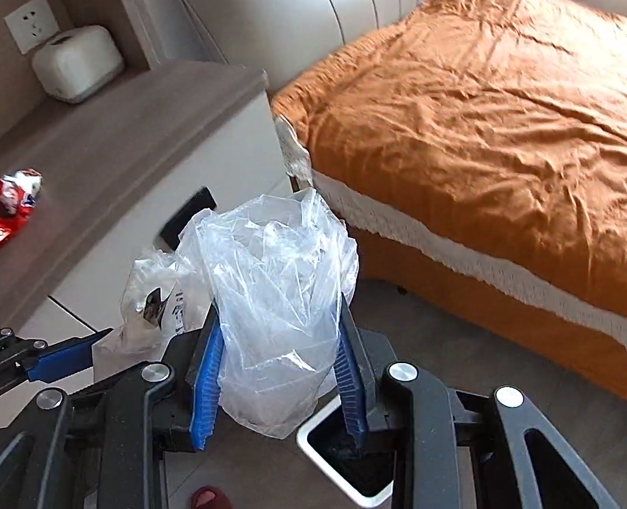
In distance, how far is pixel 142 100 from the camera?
37.4cm

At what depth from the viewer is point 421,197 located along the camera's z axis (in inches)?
24.38

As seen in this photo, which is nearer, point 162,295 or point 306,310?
point 306,310

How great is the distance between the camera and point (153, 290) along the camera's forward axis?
15.2 cm

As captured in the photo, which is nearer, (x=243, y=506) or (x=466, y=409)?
(x=466, y=409)

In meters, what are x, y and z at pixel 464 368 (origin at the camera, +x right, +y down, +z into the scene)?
(0.417, 0.317, 0.890)

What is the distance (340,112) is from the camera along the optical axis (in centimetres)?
71.3

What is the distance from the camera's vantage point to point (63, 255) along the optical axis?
24.4 centimetres

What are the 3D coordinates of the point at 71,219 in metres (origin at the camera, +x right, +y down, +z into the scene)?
(-0.215, -0.027, 0.267)

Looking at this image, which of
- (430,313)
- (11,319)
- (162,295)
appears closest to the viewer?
(162,295)

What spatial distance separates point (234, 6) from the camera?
540 millimetres

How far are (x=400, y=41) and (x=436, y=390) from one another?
3.417ft

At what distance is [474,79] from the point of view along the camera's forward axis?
0.74 metres

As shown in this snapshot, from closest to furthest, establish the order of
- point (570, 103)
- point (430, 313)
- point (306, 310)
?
point (306, 310)
point (570, 103)
point (430, 313)

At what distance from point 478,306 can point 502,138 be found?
1.199 ft

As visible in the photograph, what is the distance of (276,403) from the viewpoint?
11.2cm

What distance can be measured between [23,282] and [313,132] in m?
0.60

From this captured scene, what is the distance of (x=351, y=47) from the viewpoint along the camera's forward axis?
76.0 cm

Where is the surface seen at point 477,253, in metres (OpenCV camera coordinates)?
(0.300, 0.003, 0.610)

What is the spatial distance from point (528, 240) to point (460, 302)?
10.92 inches

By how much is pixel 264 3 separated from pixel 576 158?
2.300 ft

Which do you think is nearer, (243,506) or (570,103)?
(570,103)

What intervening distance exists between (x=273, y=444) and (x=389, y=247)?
0.59 meters
